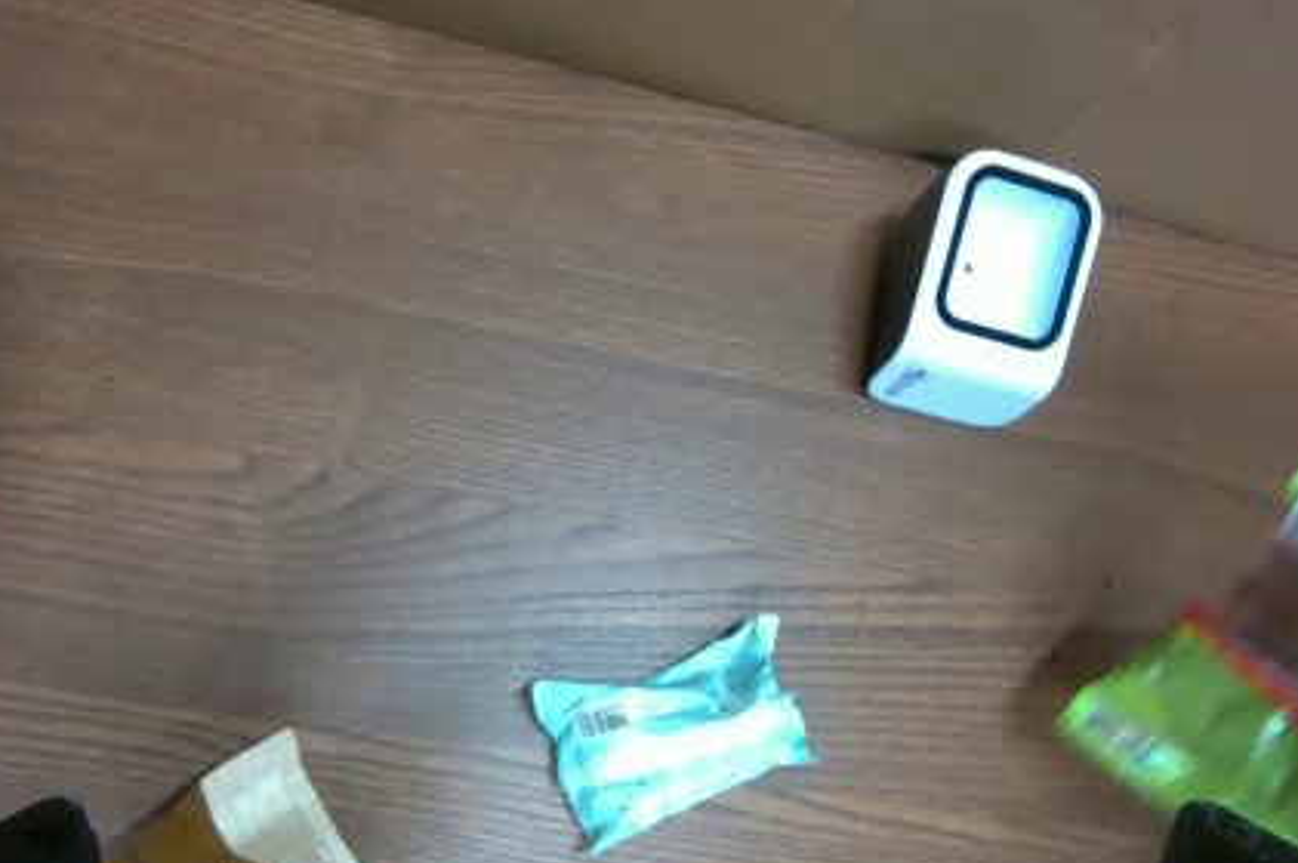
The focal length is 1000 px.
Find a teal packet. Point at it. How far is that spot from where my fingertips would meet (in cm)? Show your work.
Where the fingertips would meet: at (606, 861), depth ≈ 9.5 cm
Teal packet: at (664, 738), depth ≈ 49.0 cm
Forward = object depth - fingertip depth = 49.0 - 9.5 = 39.5 cm
Right of the fingertips ≈ 2.4 cm
Down from the fingertips ≈ 7.9 cm
Straight-line distance = √(forward² + right² + down²) = √(39.5² + 2.4² + 7.9²) = 40.4 cm
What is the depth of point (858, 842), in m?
0.512
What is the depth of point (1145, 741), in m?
0.459
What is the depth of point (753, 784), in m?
0.507
